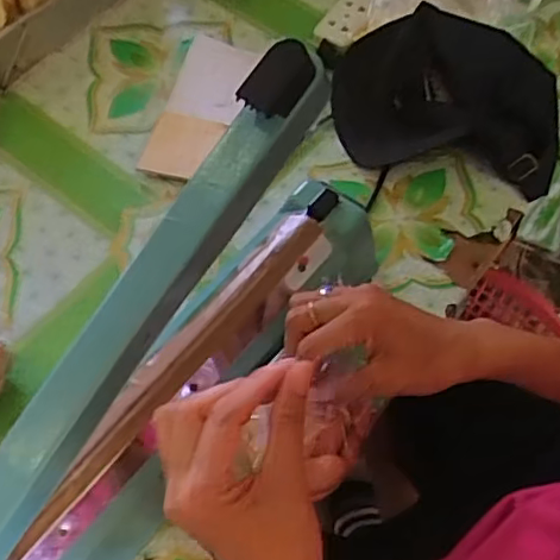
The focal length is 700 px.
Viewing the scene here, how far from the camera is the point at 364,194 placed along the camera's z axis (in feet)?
2.110

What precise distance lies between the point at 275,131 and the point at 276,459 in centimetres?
17.7

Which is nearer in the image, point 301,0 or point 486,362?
point 486,362

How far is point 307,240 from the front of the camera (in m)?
0.516

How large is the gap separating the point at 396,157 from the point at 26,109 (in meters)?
0.365

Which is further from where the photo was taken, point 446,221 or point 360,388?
point 446,221

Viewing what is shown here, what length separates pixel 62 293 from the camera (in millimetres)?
603

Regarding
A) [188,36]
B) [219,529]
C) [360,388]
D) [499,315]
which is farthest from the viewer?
[499,315]

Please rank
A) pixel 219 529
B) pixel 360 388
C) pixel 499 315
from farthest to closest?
pixel 499 315 > pixel 360 388 > pixel 219 529

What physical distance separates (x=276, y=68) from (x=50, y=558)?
0.318 metres

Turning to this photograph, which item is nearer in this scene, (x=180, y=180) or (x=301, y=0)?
(x=180, y=180)

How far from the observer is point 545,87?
0.620 m

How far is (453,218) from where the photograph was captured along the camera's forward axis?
612 millimetres

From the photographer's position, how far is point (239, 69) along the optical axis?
0.708 metres

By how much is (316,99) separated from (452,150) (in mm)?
263

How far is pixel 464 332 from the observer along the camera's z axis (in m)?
0.432

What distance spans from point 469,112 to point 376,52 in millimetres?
106

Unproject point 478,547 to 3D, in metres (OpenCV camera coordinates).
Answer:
(0.142, 0.192, 0.497)

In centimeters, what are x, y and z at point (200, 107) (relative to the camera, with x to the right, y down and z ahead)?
(-7.8, -16.8, 68.3)

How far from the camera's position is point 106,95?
27.52 inches

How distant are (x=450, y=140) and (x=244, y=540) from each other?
0.414 meters

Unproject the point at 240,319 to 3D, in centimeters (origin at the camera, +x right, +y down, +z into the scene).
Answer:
(-2.8, 2.8, 49.7)

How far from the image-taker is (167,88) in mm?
702
